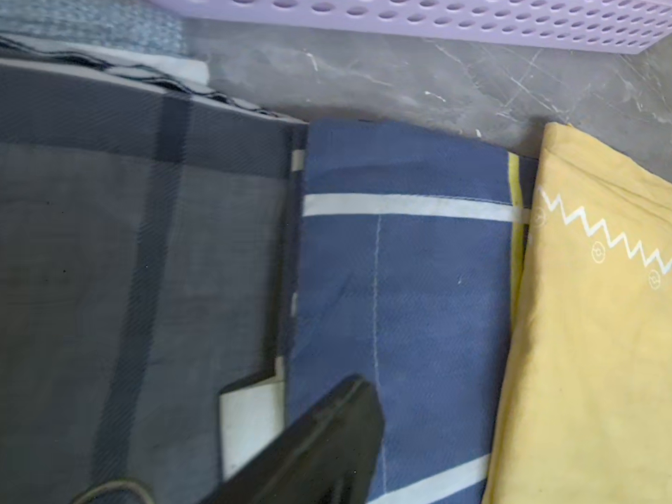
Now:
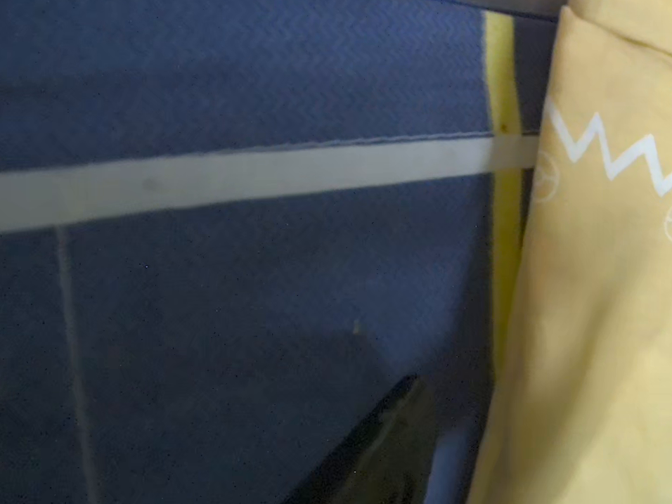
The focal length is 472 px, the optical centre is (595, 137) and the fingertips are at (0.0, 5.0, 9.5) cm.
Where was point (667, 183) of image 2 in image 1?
[591, 231]
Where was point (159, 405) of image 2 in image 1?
[397, 293]
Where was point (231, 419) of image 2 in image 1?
[417, 308]
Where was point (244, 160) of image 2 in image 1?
[431, 200]
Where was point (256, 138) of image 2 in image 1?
[434, 192]
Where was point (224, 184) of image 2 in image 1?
[425, 208]
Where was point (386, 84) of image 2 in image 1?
[475, 177]
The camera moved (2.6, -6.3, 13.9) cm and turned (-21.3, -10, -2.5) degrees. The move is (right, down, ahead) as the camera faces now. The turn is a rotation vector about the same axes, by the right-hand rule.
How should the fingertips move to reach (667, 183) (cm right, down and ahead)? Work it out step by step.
Match in image 1: (591, 231)
Lens distortion: small, but non-square pixels can throw off triangulation
Estimated depth ≈ 13.0 cm
Right of the camera = (x - centre x) · depth / focal length = (667 - 595) · 13.0 / 472 = 2.0 cm
Down from the camera = (y - centre y) · depth / focal length = (183 - 137) · 13.0 / 472 = 1.3 cm
From the fingertips = (right, down, depth) - fingertips = (2.0, 1.3, 13.0) - (0.0, 5.0, 9.5) = (2.0, -3.7, 3.5) cm
Is that point where the fingertips would close? no
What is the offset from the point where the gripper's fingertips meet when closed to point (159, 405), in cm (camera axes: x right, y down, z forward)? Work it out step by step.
Match in image 1: (397, 293)
Lens distortion: small
Without the rotation = (397, 293) rotated by (21.3, 10, 2.5) degrees = (493, 102)
Disparity in x = 493 - 159 = 334 px
Pixels from centre = 493 - 595 = -102 px
Depth = (focal length · move right - pixels from centre · move ahead) / disparity = (472 · 2.6 - (-102) · 13.9) / 334 = (1227.2 - (-1417.8)) / 334 = 2645 / 334 = 7.9 cm
Right of the camera ≈ -7.4 cm
Down from the camera ≈ 4.2 cm
From the fingertips = (right, down, depth) - fingertips = (-7.4, 4.2, 7.9) - (0.0, 5.0, 9.5) = (-7.4, -0.8, -1.6) cm
Is that point where the fingertips would close? no
